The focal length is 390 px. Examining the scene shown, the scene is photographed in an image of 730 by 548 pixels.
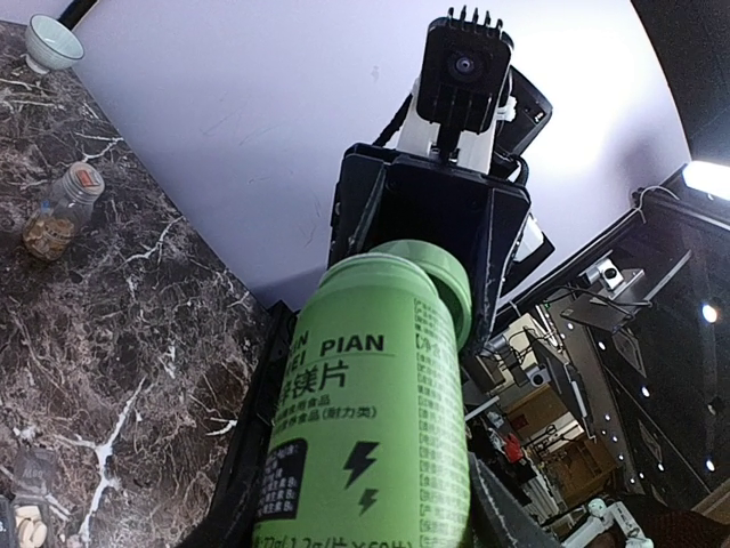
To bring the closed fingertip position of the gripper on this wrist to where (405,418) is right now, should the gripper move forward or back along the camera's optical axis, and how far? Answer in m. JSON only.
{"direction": "back", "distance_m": 0.018}

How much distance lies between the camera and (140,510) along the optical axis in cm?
24.1

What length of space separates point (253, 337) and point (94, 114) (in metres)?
0.449

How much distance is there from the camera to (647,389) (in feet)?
13.476

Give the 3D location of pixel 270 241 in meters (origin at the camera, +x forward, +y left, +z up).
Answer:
(0.693, 0.152, 0.062)

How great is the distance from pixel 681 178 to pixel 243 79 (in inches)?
31.09

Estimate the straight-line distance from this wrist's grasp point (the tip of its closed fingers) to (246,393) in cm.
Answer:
41.7

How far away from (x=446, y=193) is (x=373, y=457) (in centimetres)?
14.4

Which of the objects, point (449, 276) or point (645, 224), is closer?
point (449, 276)

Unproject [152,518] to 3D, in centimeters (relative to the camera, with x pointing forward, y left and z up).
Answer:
(24.5, 16.4, -19.6)

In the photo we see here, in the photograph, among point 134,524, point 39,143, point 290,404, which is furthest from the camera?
point 39,143

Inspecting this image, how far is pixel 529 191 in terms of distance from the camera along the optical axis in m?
0.661

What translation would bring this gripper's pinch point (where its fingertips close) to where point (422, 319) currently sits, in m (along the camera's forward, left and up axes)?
(0.005, -0.015, 0.043)

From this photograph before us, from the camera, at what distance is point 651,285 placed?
56.2 cm

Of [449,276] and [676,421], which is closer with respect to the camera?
[449,276]

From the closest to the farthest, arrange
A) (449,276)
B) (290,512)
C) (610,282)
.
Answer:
1. (290,512)
2. (449,276)
3. (610,282)

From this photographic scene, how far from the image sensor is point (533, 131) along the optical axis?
0.795ft

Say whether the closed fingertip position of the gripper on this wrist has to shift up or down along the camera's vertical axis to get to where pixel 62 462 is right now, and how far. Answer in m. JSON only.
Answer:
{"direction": "down", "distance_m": 0.083}

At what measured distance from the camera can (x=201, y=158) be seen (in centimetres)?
63.5

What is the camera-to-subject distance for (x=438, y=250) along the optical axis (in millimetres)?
139

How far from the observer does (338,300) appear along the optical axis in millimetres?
102

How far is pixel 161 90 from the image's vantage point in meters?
0.588

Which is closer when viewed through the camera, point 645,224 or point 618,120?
point 618,120

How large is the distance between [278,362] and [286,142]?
36.1cm

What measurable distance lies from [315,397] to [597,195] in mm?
783

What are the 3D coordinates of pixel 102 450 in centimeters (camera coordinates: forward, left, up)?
(24.7, 20.3, -14.0)

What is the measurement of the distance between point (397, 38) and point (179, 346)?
0.571 m
